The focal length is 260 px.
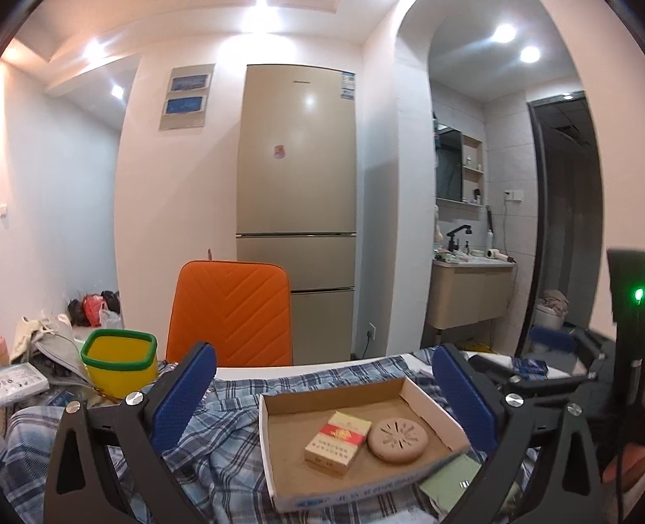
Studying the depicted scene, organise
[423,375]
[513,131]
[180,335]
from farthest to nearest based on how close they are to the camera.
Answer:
[513,131] → [180,335] → [423,375]

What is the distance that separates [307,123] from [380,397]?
1.060 m

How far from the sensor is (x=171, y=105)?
1.256 m

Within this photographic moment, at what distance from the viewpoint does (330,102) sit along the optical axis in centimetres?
102.2

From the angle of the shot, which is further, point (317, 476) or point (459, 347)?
point (459, 347)

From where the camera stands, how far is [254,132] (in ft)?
3.179

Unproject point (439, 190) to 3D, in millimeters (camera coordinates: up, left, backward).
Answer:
(539, -867, -1732)

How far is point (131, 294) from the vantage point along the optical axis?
4.577ft

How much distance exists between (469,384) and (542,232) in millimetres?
2150

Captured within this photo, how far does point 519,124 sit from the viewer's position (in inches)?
56.20

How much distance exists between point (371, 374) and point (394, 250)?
36.62 inches

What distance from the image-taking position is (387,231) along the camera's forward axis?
1.373 m

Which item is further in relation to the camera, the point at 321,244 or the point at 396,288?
the point at 396,288

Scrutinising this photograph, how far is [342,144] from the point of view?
3.506ft

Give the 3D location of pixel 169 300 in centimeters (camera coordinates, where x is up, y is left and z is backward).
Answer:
(-24.7, 100.4, -146.9)

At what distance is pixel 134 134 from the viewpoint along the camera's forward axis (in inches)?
48.29

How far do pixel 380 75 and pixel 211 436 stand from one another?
5.964 ft

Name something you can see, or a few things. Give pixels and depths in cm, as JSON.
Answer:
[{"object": "round tan disc", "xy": [398, 440], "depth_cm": 26.8}, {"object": "blue plaid shirt", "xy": [222, 441], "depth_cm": 26.3}, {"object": "orange chair", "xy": [233, 313], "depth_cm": 64.8}, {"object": "shallow cardboard tray", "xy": [424, 399], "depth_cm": 33.0}, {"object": "cigarette pack", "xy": [338, 441], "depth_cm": 26.1}]
